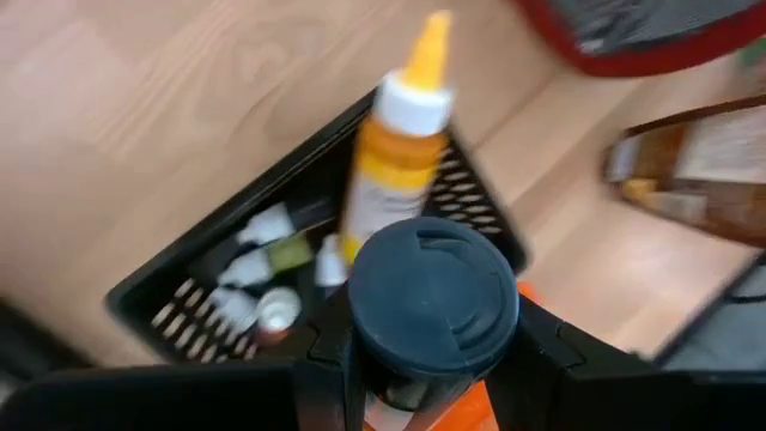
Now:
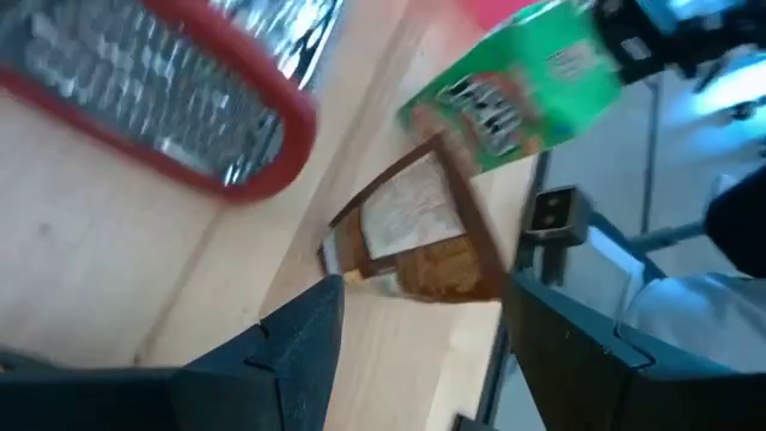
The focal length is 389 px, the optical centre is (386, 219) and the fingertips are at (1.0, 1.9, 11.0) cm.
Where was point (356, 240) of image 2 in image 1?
[668, 152]
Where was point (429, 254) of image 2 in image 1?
[762, 194]
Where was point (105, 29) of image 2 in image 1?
out of view
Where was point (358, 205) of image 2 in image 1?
[692, 121]
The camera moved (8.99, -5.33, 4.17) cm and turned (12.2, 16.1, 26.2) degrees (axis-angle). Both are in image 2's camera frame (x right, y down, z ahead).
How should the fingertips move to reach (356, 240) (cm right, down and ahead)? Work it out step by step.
Same point in image 1: (668, 152)
Lens distortion: small
With the camera's turn undone = (668, 152) rotated by (-12.2, -16.1, -26.2) degrees = (492, 160)
Disparity in x = 492 − 356 = 136 px
Pixels from centre = 492 − 386 = 106 px
Depth = (focal length × move right − pixels from centre × move ahead) ÷ disparity = (389 × 8.99 − 106 × 4.17) ÷ 136 = (3497.11 − 442.02) ÷ 136 = 3055.09 ÷ 136 = 22.5 cm
Right of the camera = (x − centre x) × depth ÷ focal length = (356 − 386) × 22.5 ÷ 389 = -1.7 cm
Down from the camera = (y − centre y) × depth ÷ focal length = (240 − 219) × 22.5 ÷ 389 = 1.2 cm
From the fingertips = (right, down, depth) − fingertips = (-1.7, 1.2, 22.5) − (1.0, 1.9, 11.0) = (-2.7, -0.7, 11.5) cm
Would closing now pinch that exact spot? no
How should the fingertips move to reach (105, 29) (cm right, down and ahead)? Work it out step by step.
Same point in image 1: out of view, so can't triangulate
Depth ≈ 19.8 cm
Right of the camera ≈ -14.5 cm
Down from the camera ≈ -9.8 cm
From the fingertips = (right, down, depth) − fingertips = (-14.5, -9.8, 19.8) − (1.0, 1.9, 11.0) = (-15.5, -11.7, 8.8) cm
Would closing now pinch that exact spot? no
